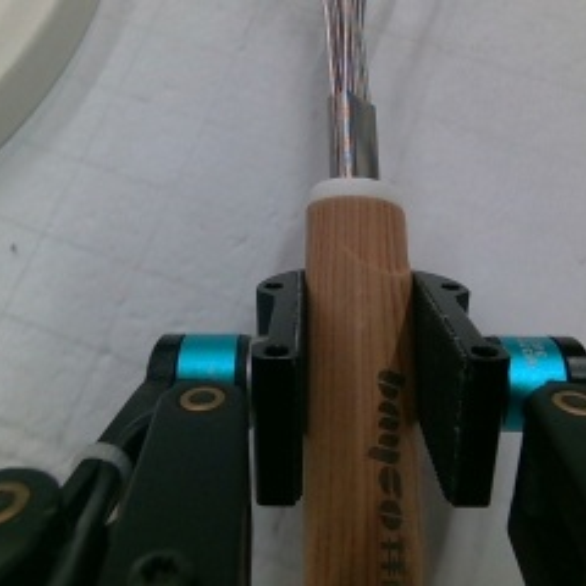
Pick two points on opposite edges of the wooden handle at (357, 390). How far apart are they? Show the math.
Physical size ≈ 1.5 cm
Opposite edges: (311, 390), (411, 390)
Apparent size = 411 - 311 = 100 px
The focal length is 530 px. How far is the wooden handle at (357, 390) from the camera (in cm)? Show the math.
Distance = focal length * physical size / apparent size = 530 * 1.5 / 100 = 8.0 cm
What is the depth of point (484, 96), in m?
0.13
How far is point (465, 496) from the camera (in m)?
0.07
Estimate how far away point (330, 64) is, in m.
0.13
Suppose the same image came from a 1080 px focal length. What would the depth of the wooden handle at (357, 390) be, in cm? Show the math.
Distance = focal length * physical size / apparent size = 1080 * 1.5 / 100 = 16.2 cm
